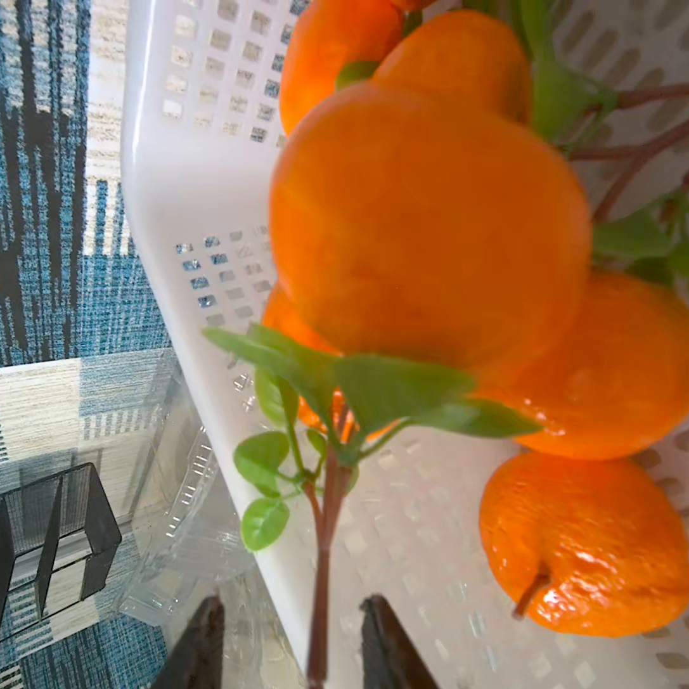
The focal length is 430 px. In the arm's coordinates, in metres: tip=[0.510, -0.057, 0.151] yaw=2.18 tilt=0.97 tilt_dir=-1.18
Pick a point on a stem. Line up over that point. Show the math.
Stem: at (542, 579)
Going straight down, the gripper lands at: (498, 502)
Offset right in the image ≈ 0.018 m
Offset up in the image ≈ -0.015 m
Image right, in the arm's axes = (cos(yaw), sin(yaw)) = (cos(2.18), sin(2.18)) = (-0.572, 0.820)
Image up, in the arm's axes = (-sin(yaw), cos(yaw)) = (-0.820, -0.572)
Move = offset right · image right + offset up · image up = 0.018 · (-0.572, 0.820) + (-0.015) · (-0.820, -0.572) = (0.002, 0.023) m
Goal = tip + move = (0.510, -0.057) + (0.002, 0.023) = (0.512, -0.034) m
Distance to move = √(0.002² + 0.023²) = 0.023 m
Lined up before moving (within 0.02 m)? 0.023 ≥ 0.02, so no
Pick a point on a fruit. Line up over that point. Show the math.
Fruit: at (580, 524)
Going straight down, the gripper lands at: (498, 502)
Offset right in the image ≈ 0.023 m
Offset up in the image ≈ 0.005 m (measured parallel to the ground, though from here the point appears below the landing spot)
Image right, in the arm's axes = (cos(yaw), sin(yaw)) = (cos(2.18), sin(2.18)) = (-0.572, 0.820)
Image up, in the arm's axes = (-sin(yaw), cos(yaw)) = (-0.820, -0.572)
Move = offset right · image right + offset up · image up = 0.023 · (-0.572, 0.820) + 0.005 · (-0.820, -0.572) = (-0.017, 0.016) m
Goal = tip + move = (0.510, -0.057) + (-0.017, 0.016) = (0.493, -0.041) m
Distance to move = √((-0.017)² + 0.016²) = 0.023 m
Lined up before moving (within 0.02 m)? 0.023 ≥ 0.02, so no
